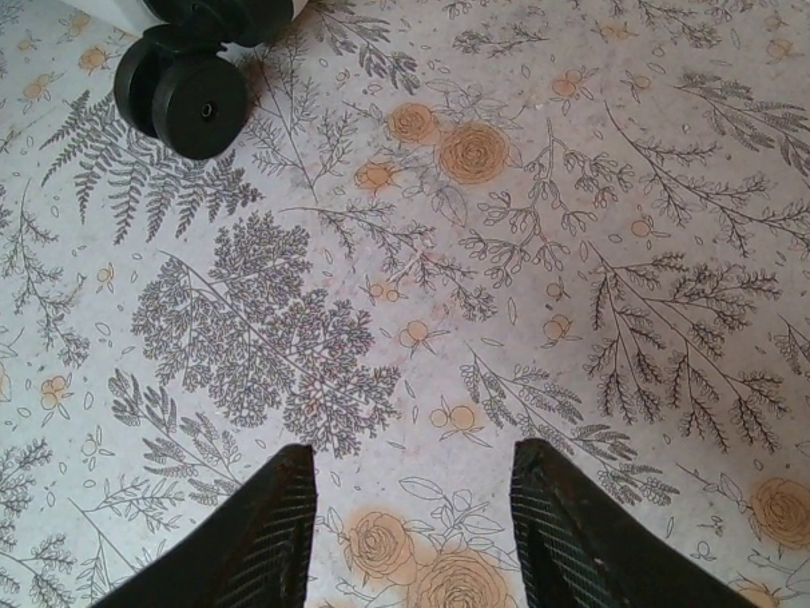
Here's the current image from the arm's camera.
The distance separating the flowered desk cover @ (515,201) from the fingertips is 20.3cm.
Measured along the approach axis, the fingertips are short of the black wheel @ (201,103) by 21.8cm.
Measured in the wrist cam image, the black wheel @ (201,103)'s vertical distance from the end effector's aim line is 3.7cm up.
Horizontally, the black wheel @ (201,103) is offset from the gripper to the left.
